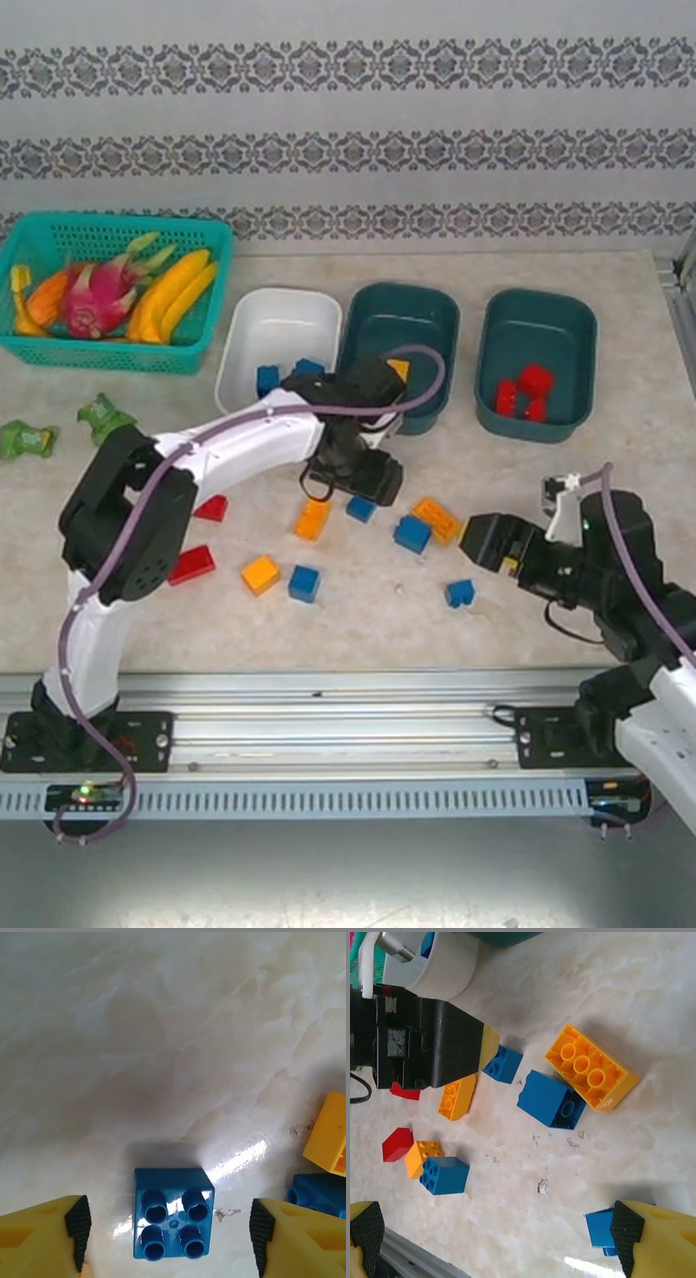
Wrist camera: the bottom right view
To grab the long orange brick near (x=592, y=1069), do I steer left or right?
My answer: right.
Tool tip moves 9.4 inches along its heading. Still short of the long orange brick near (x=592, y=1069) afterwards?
Nope.
